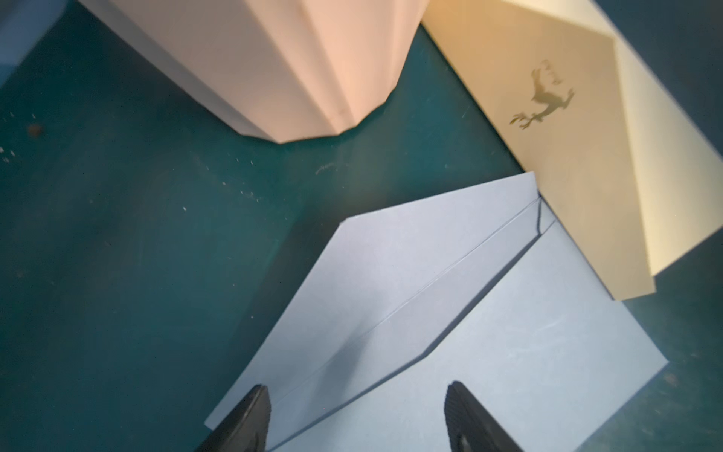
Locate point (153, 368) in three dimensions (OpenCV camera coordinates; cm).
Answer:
(-10.9, 6.3, 13.5)

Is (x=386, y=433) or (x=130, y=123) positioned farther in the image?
(x=130, y=123)

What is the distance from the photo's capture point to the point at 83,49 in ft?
0.54

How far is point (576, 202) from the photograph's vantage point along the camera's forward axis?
0.472 feet

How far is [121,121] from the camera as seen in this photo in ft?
0.52

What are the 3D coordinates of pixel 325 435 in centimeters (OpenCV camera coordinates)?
(-1.6, 9.3, 13.1)

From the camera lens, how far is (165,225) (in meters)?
0.15

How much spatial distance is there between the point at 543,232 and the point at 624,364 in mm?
80

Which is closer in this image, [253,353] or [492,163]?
[253,353]

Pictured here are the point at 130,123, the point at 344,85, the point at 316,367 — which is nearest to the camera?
the point at 344,85

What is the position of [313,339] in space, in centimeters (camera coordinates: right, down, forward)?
(-2.3, 5.0, 13.7)

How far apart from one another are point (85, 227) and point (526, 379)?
26.2cm

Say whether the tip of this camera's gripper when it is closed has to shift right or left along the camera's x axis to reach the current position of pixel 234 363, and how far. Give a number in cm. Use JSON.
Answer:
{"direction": "left", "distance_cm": 6.6}

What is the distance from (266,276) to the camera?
0.14 meters

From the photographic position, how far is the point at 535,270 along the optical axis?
0.484 feet

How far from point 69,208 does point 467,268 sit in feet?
0.77

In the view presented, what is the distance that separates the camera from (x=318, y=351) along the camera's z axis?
0.14m

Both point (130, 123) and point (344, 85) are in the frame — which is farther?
point (130, 123)

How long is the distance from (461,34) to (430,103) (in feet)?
0.14

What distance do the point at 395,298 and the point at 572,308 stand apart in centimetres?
10.2

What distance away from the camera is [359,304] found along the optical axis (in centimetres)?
14.0

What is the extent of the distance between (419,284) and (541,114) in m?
0.11

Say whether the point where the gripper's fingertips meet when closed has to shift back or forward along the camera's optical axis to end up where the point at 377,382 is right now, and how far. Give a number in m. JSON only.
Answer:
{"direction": "forward", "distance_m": 0.040}

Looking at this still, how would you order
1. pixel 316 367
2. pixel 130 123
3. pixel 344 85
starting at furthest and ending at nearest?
pixel 130 123 → pixel 316 367 → pixel 344 85

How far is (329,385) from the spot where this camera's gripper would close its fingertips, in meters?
0.05

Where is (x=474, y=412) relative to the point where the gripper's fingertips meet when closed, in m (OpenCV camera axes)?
(0.035, -0.003, -0.020)

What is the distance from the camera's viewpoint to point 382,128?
161 mm
